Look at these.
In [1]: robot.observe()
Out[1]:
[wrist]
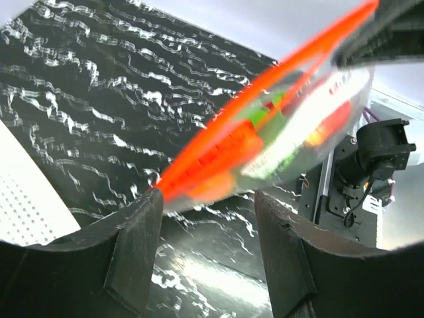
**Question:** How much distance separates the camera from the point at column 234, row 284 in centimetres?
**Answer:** About 40.5 centimeters.

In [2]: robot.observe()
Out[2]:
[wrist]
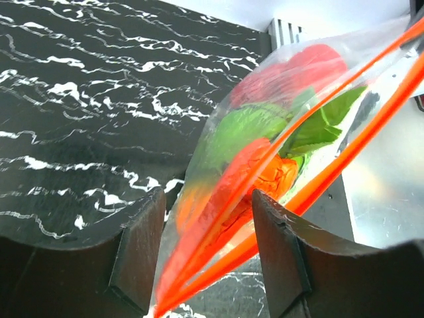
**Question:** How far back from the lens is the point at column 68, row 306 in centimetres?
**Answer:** About 5.4 centimeters.

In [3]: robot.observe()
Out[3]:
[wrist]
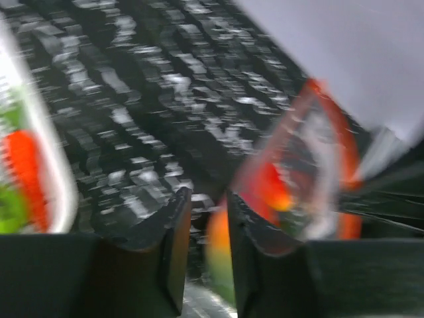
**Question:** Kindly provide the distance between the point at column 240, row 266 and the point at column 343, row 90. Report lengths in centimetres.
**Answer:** About 62.6 centimeters.

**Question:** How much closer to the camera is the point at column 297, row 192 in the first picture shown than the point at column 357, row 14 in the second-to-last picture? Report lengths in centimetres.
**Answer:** 11.9 centimeters.

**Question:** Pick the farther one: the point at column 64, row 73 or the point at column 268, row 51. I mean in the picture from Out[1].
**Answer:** The point at column 268, row 51.

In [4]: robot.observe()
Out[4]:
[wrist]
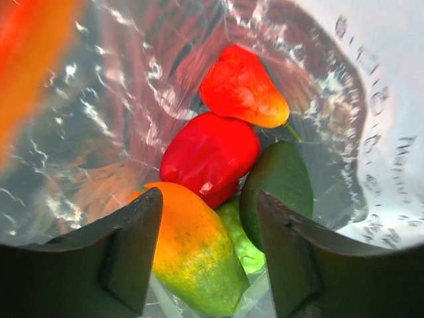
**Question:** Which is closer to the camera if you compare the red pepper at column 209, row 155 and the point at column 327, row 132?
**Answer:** The red pepper at column 209, row 155.

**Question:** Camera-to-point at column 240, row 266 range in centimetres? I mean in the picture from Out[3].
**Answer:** About 8.7 centimeters.

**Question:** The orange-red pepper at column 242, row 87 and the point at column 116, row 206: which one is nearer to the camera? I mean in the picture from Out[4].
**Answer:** The orange-red pepper at column 242, row 87.

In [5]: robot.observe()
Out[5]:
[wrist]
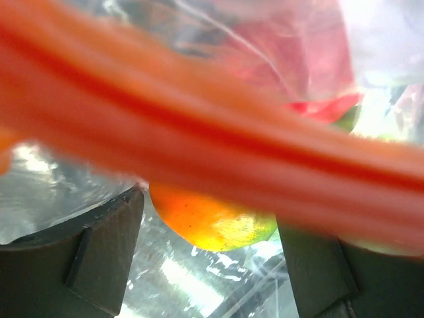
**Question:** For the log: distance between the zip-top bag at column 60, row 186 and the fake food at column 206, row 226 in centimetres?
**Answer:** About 9.2 centimeters.

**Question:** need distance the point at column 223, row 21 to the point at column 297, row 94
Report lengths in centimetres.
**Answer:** About 7.5 centimeters.

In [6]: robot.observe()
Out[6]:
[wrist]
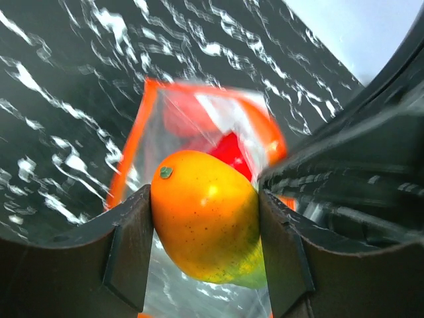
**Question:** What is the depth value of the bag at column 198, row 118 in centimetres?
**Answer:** About 33.9 centimeters.

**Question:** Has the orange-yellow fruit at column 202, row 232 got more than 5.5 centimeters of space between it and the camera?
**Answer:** Yes.

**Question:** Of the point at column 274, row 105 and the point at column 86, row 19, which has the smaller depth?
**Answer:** The point at column 86, row 19.

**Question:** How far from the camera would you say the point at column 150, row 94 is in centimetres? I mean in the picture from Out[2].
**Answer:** About 43.7 centimeters.

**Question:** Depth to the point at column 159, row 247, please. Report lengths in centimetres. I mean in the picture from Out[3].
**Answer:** About 6.7 centimeters.

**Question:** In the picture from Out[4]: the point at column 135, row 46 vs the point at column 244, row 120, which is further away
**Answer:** The point at column 135, row 46.

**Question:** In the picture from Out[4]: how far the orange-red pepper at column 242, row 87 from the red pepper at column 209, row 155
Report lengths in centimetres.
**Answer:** About 6.5 centimeters.

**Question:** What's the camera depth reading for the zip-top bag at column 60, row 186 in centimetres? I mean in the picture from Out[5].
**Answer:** About 15.4 centimeters.

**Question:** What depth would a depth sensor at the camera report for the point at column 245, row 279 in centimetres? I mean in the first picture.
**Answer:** About 41.2 centimeters.

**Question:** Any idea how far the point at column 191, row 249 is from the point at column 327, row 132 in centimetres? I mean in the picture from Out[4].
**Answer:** About 21.6 centimeters.

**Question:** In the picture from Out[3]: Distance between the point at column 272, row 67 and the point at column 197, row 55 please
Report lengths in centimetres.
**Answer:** About 16.9 centimeters.

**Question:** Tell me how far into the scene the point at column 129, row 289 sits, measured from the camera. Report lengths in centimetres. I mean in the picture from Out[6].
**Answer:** About 10.0 centimeters.

